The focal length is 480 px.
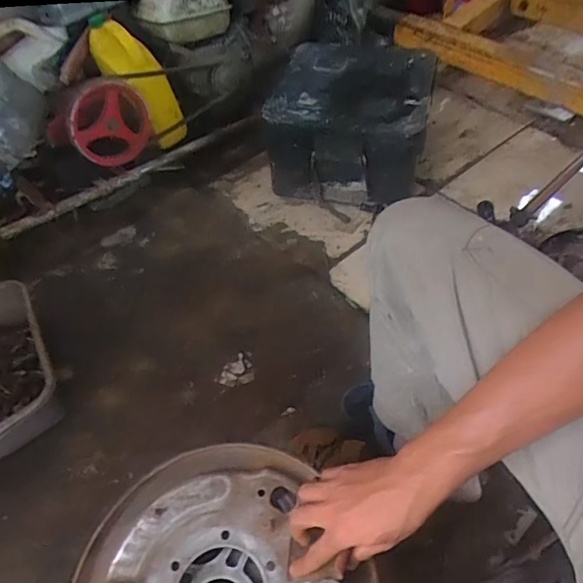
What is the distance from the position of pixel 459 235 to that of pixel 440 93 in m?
1.033

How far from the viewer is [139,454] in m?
0.842

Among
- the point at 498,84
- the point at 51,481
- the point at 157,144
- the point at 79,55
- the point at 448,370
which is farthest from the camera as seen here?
the point at 498,84

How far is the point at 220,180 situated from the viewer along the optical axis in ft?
4.175

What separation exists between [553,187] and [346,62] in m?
0.541

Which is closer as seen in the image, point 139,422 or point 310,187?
point 139,422

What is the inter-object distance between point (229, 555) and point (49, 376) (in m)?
0.476

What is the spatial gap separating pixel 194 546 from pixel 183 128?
3.103 feet

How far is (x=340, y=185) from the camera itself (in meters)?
1.184

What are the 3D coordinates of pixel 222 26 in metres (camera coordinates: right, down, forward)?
(-0.156, -0.600, 1.087)

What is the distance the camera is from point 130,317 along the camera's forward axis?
1050mm

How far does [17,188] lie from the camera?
1.095 m

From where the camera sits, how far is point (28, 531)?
0.782 m

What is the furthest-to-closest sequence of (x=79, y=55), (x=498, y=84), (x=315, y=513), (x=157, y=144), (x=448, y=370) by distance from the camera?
(x=498, y=84) > (x=157, y=144) > (x=79, y=55) > (x=448, y=370) > (x=315, y=513)

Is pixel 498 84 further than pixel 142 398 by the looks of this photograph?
Yes

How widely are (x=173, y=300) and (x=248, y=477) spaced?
0.586m

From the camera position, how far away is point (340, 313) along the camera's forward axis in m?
1.000

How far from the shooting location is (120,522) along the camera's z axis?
0.538m

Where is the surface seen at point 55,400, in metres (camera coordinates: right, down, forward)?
(-0.421, 0.194, 0.857)

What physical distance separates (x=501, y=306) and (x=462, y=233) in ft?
0.261

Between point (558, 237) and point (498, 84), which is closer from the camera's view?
point (558, 237)

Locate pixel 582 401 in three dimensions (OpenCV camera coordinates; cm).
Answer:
(22.3, 8.4, 36.8)

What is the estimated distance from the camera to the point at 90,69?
1.081 metres
